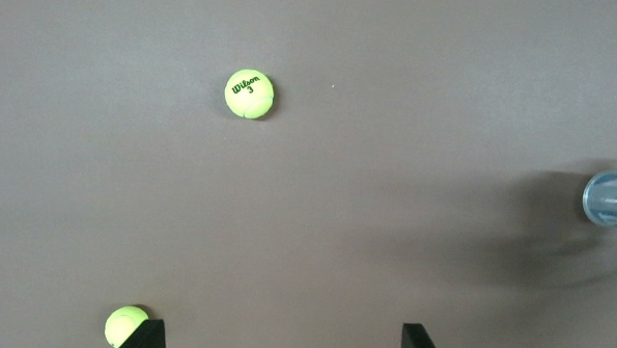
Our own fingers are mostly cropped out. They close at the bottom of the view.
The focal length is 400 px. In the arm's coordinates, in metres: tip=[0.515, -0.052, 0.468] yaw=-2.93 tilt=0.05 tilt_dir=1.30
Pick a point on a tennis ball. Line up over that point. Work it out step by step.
Tennis ball: pixel (249, 90)
Spot straight below the gripper: (309, 193)
Offset right in the image ≈ -0.080 m
Offset up in the image ≈ 0.152 m
Image right, in the arm's axes = (cos(yaw), sin(yaw)) = (cos(-2.93), sin(-2.93)) = (-0.978, -0.210)
Image up, in the arm's axes = (-sin(yaw), cos(yaw)) = (0.210, -0.978)
Move = offset right × image right + offset up × image up = -0.080 × (-0.978, -0.210) + 0.152 × (0.210, -0.978) = (0.110, -0.132) m
New position = tip + move = (0.515, -0.052) + (0.110, -0.132) = (0.625, -0.184) m
Length of the move = √(0.110² + (-0.132)²) = 0.172 m
Already lined up (within 0.02 m)? 0.172 ≥ 0.02, so no
